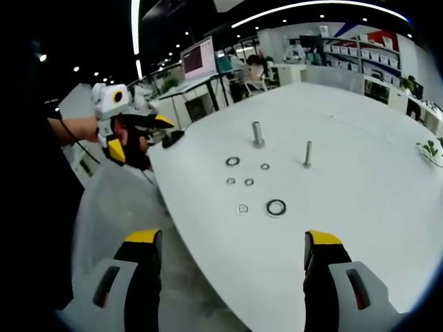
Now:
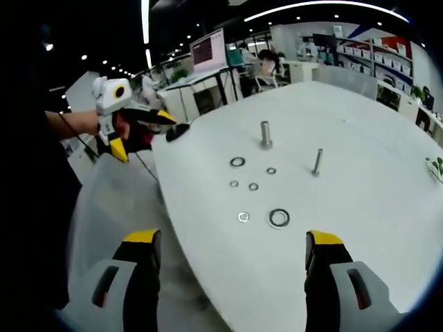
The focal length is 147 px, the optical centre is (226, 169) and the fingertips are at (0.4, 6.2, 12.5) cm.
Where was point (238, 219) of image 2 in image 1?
[237, 212]
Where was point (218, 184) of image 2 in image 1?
[215, 182]
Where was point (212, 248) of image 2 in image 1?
[214, 241]
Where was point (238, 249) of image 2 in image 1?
[239, 240]
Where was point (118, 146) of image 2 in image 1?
[116, 146]
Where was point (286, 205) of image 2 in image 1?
[281, 196]
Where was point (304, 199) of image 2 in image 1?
[298, 190]
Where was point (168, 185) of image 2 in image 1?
[167, 188]
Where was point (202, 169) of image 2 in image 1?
[199, 171]
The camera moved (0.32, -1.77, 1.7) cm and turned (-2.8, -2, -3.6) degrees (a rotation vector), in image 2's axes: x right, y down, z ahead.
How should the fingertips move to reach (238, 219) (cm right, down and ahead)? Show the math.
In image 1: (237, 212)
Lens distortion: small
Without the rotation = (237, 212) rotated by (2.8, 2, 3.6) degrees = (240, 205)
Shift in y = 205 − 219 = -14 px
Pixels from centre = 205 − 169 = 36 px
Depth = (focal length × move down − pixels from centre × move ahead) / shift = (147 × (-1.77) − 36 × 1.7) / (-14) = (-260.19 − 61.2) / (-14) = -321.39 / (-14) = 23.0 cm
Right of the camera ≈ 1.9 cm
Down from the camera ≈ 8.1 cm
From the fingertips = (right, down, depth) − fingertips = (1.9, 8.1, 23.0) − (0.4, 6.2, 12.5) = (1.5, 1.9, 10.5) cm
Between the fingers? no
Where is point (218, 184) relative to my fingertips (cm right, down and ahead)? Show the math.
In image 1: (215, 182)
Lens distortion: too large to triangulate
Depth by eye ≈ 29.4 cm
Right of the camera = (x − centre x) × depth / focal length = (218 − 226) × 29.4 / 147 = -1.6 cm
Down from the camera = (y − centre y) × depth / focal length = (184 − 169) × 29.4 / 147 = 3.0 cm
From the fingertips = (right, down, depth) − fingertips = (-1.6, 3.0, 29.4) − (0.4, 6.2, 12.5) = (-2.0, -3.2, 16.9) cm
Between the fingers? no
